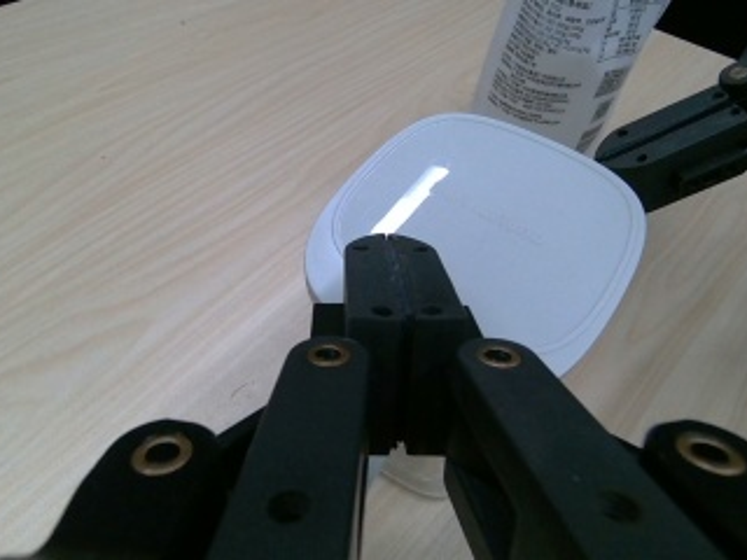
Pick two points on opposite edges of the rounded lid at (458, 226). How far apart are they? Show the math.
Real span ≈ 7.2 cm
Opposite edges: (339, 191), (632, 279)
Apparent span = √((632 - 339)² + (279 - 191)²) = 306 px
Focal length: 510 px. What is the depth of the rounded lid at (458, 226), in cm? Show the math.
Distance from the camera = focal length · real span / apparent span = 510 · 7.2 / 306 = 12.0 cm
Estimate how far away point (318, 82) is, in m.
0.379
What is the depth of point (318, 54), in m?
0.404
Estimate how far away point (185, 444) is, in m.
0.061
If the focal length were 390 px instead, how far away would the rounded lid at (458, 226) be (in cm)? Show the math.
Distance from the camera = focal length · real span / apparent span = 390 · 7.2 / 306 = 9.2 cm
